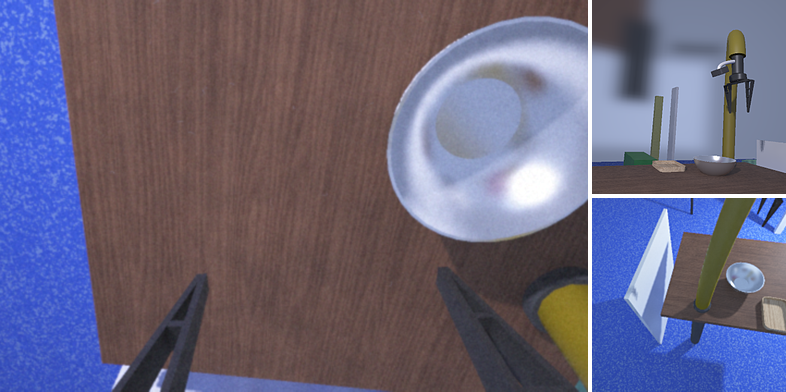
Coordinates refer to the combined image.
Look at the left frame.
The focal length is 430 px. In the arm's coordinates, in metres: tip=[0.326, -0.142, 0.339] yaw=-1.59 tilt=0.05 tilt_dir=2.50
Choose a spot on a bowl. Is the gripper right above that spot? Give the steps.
Bowl: at (509, 128)
Spot straight below the gripper: (309, 97)
Error right in the image ≈ 0.196 m
Error up in the image ≈ -0.035 m
Image right, in the arm's axes = (cos(yaw), sin(yaw)) = (cos(-1.59), sin(-1.59)) = (-0.019, -1.000)
Image up, in the arm's axes = (-sin(yaw), cos(yaw)) = (1.000, -0.019)
Move = error right · image right + error up · image up = 0.196 · (-0.019, -1.000) + (-0.035) · (1.000, -0.019) = (-0.039, -0.195) m
Target = tip + move = (0.326, -0.142) + (-0.039, -0.195) = (0.287, -0.337) m
Length of the move = √((-0.039)² + (-0.195)²) = 0.199 m
Lined up (within 0.02 m)? 0.199 ≥ 0.02, so no
